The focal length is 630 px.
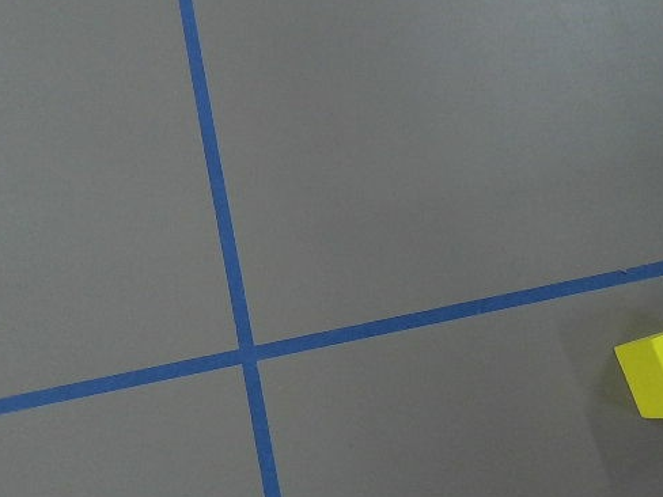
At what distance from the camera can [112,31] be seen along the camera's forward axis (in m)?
0.467

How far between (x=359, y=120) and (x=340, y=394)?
0.196 metres

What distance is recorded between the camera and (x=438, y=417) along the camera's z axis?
0.419 meters

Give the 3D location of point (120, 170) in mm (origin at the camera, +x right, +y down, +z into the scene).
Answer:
(-149, -55, 446)

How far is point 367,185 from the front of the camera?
1.477 ft

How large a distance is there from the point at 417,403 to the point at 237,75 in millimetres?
267

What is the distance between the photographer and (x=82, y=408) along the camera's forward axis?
411 millimetres

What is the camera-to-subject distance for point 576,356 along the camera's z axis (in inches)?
16.97

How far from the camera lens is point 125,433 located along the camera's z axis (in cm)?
40.9

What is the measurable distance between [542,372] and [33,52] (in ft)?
1.408

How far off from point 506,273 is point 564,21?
0.674ft

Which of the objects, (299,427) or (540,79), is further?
(540,79)

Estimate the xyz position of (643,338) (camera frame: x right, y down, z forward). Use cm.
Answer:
(20.9, 6.1, 42.3)

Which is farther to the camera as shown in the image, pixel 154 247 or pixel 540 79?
pixel 540 79

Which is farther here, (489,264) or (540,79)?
(540,79)

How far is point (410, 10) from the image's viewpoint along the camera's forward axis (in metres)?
0.480

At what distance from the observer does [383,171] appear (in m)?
0.453

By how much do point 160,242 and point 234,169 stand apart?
7.3 cm

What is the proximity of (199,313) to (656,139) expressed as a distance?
356 mm

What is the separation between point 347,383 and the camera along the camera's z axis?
421 mm

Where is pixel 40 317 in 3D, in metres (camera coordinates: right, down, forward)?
(-0.195, 0.046, 0.423)
